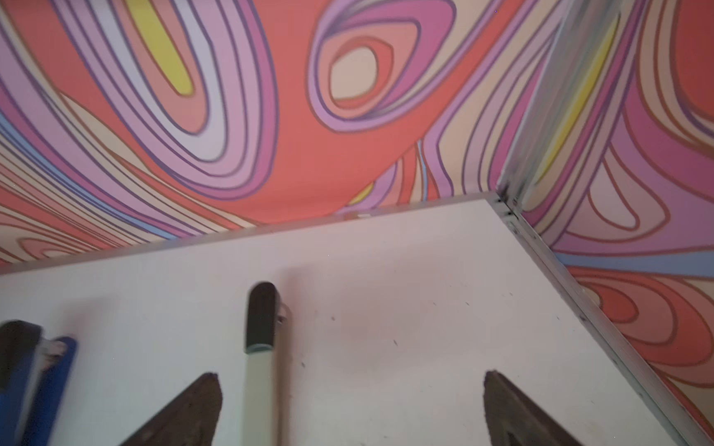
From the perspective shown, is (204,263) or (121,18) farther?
(204,263)

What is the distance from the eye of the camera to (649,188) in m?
0.266

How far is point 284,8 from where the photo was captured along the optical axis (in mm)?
278

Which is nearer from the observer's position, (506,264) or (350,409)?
(350,409)

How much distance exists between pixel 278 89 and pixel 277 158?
0.080 m

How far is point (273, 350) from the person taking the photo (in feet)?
0.806

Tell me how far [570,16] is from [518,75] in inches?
2.64

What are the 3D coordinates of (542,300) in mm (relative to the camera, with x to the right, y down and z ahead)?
(222, 87, 330)

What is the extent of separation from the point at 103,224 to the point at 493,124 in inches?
21.99

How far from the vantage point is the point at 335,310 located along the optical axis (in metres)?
0.319

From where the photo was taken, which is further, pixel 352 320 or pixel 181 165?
pixel 181 165

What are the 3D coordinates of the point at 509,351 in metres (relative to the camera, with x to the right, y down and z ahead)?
(0.159, 0.125, 0.286)

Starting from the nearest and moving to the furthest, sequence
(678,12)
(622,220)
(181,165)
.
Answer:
(678,12)
(622,220)
(181,165)

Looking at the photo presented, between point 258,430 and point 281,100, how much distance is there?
0.308 m

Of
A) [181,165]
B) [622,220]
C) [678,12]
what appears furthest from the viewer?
[181,165]

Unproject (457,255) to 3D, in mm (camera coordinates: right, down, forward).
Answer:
(136, 41, 376)

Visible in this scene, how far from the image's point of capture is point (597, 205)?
0.317 m

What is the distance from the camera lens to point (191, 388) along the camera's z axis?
0.082 meters

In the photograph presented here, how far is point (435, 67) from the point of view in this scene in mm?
335

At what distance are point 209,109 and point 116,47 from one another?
9.0cm

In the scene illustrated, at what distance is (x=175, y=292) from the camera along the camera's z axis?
0.342m

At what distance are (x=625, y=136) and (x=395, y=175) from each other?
25.3 centimetres

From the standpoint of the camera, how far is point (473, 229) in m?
0.409
